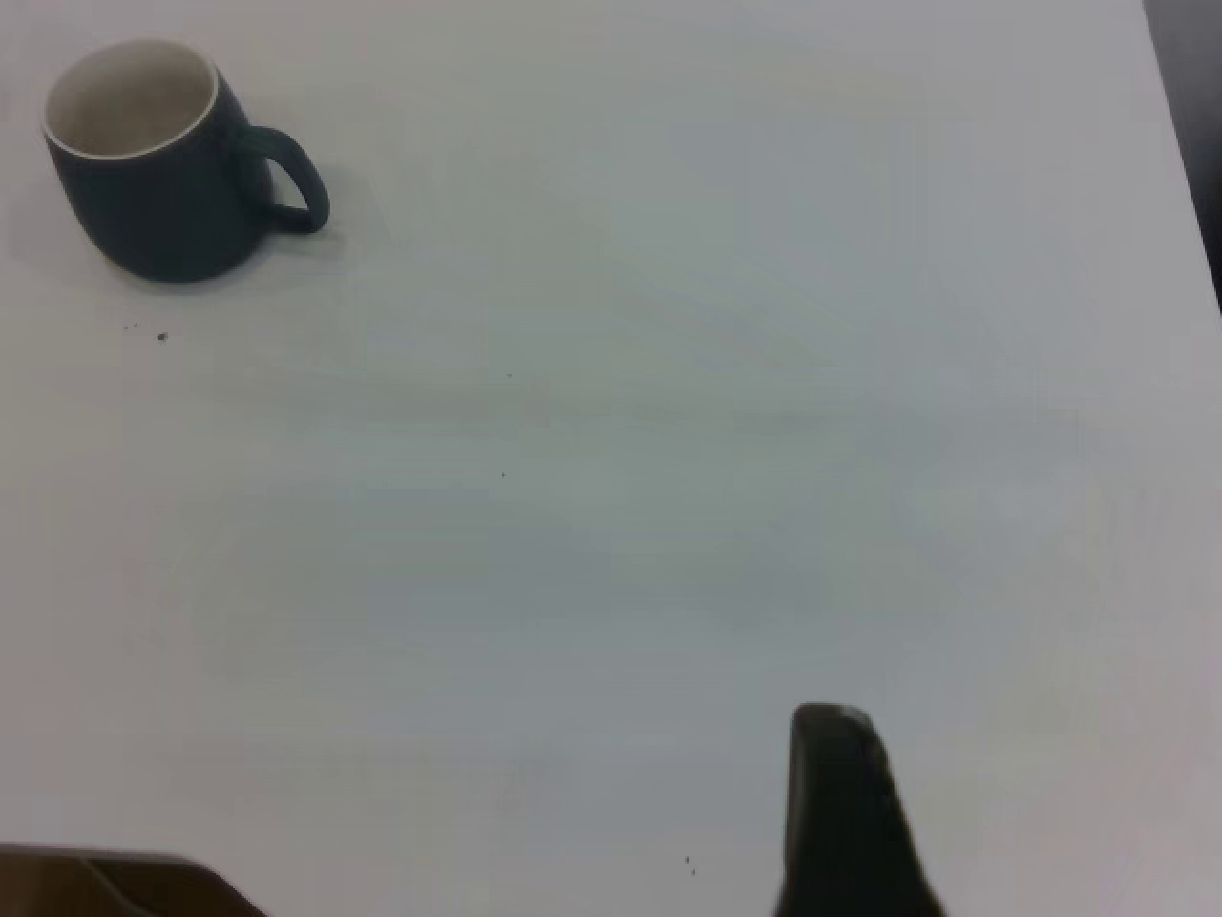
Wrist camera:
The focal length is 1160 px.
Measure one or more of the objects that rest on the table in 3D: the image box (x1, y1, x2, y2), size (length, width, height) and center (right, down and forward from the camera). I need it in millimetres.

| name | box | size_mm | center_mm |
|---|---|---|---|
| dark blue mug | [44, 40, 330, 281] | [109, 75, 88] | [-203, -143, 570] |

